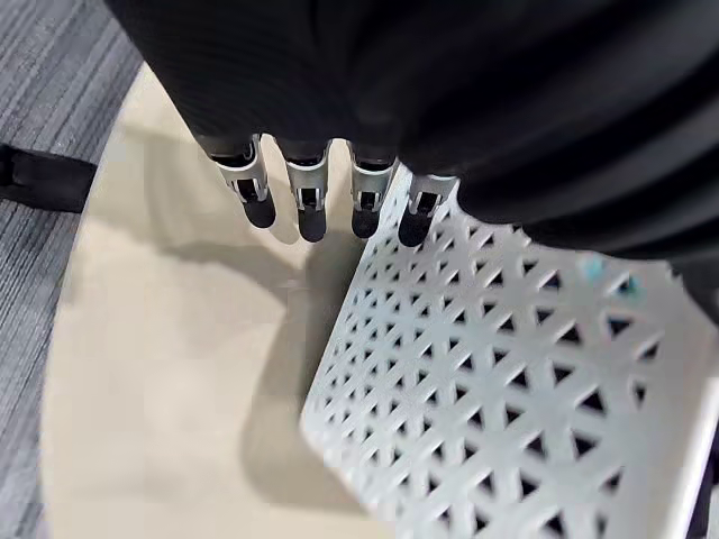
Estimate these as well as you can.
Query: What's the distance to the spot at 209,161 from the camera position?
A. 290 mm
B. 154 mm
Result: B.
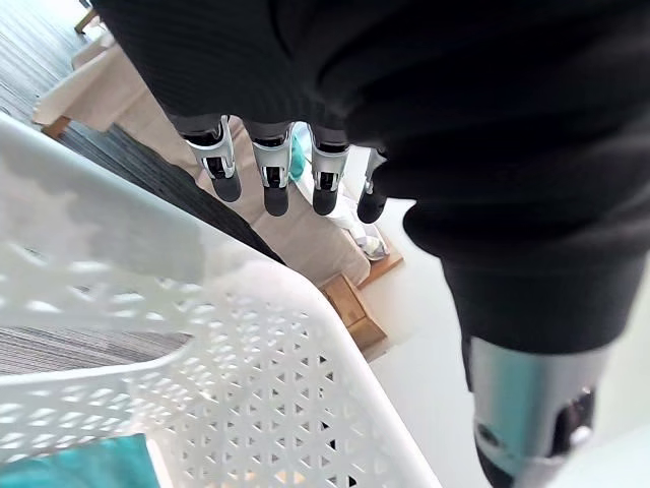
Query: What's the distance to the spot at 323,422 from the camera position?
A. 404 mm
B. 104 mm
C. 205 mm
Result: C.
